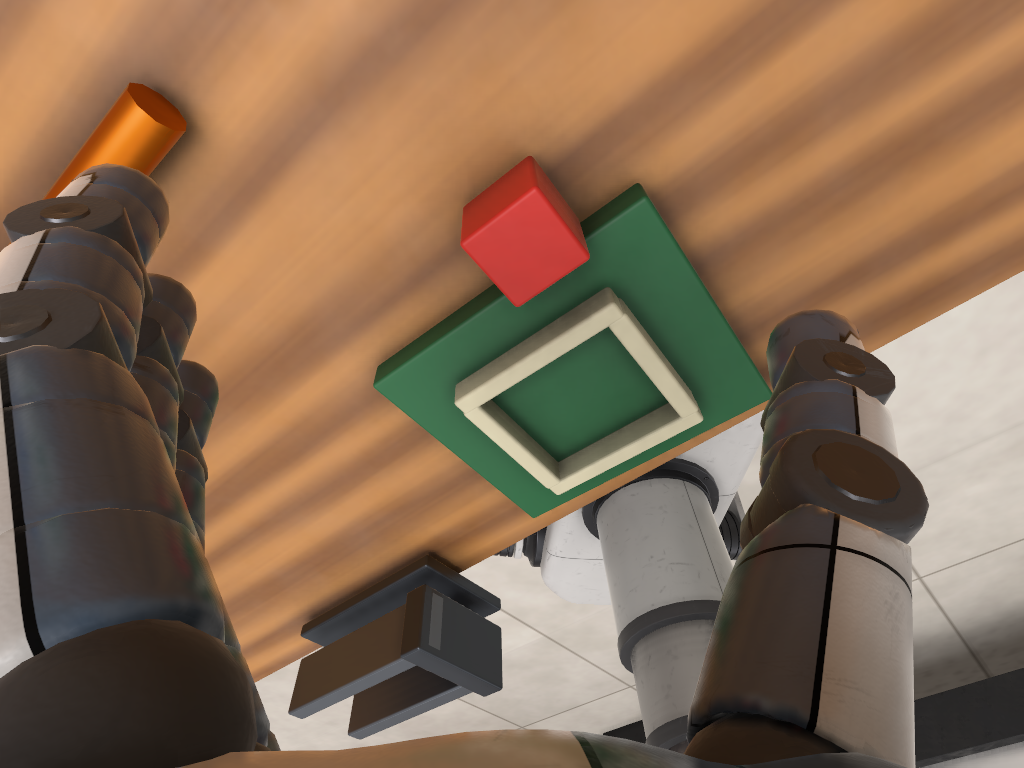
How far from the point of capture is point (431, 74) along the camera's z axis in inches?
8.73

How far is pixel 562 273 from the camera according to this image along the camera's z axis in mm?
235

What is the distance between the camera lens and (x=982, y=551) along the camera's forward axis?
1.936 metres

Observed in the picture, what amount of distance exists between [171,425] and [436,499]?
0.288 metres

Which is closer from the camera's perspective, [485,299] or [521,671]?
[485,299]

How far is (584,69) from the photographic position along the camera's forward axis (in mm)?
223

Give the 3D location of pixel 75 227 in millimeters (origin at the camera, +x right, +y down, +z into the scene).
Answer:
(-66, -24, 87)

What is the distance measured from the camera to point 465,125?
0.767 feet

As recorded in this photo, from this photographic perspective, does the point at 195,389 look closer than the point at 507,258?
Yes

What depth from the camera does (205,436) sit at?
132 mm

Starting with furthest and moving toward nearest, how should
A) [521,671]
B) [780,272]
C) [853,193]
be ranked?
[521,671] → [780,272] → [853,193]

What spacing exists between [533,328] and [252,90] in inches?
5.89

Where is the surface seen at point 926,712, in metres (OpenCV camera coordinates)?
(1.501, 1.190, 2.097)

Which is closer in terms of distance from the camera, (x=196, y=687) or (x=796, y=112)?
(x=196, y=687)

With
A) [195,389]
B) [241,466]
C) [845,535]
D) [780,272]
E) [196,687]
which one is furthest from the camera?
[241,466]

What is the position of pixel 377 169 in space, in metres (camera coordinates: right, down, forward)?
(-0.057, -0.090, 0.244)

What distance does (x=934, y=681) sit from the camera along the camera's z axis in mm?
2559

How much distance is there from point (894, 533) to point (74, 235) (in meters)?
0.127

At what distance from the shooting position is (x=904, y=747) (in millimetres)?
61

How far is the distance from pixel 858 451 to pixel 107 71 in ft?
0.898

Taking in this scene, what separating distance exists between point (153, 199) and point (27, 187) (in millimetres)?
196

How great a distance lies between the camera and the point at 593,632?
2182mm

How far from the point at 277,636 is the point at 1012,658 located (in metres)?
3.175
